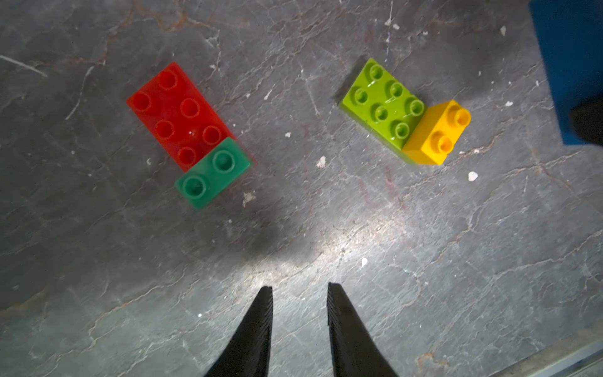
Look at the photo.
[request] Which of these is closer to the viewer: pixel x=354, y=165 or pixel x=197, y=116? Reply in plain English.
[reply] Of pixel x=354, y=165 and pixel x=197, y=116, nearest the camera position is pixel x=197, y=116.
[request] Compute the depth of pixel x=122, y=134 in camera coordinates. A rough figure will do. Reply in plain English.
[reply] The estimated depth of pixel x=122, y=134 from the camera is 12 centimetres.
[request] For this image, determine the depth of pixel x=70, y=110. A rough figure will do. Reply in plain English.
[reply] The distance from the camera to pixel x=70, y=110 is 12 centimetres.
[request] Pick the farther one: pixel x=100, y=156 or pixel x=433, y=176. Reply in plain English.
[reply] Between pixel x=100, y=156 and pixel x=433, y=176, the object deeper in the scene is pixel x=433, y=176.
